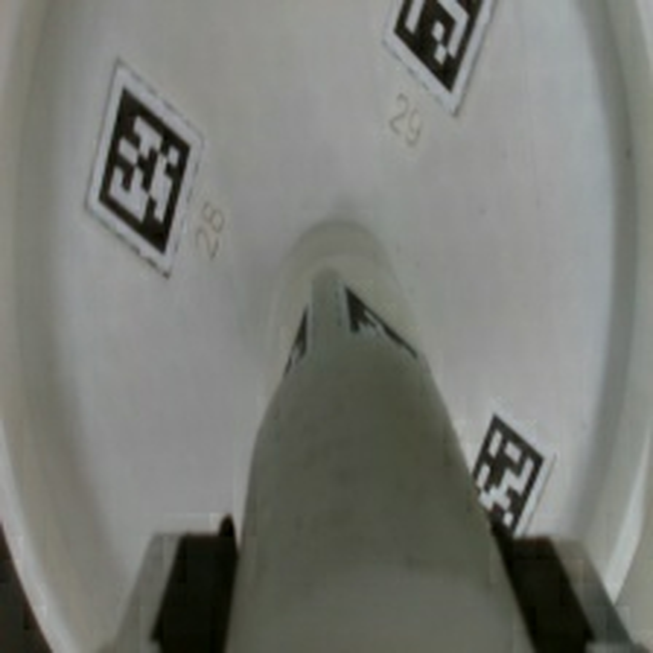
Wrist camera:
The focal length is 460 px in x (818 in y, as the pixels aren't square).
### For this image, determine the depth of the spot at (x=257, y=65). Round it.
Roughly 13 centimetres

### distance camera the spot at (x=555, y=74)
Round it.
Roughly 13 centimetres

### Report the depth value at the spot at (x=409, y=179). Round it.
Roughly 14 centimetres

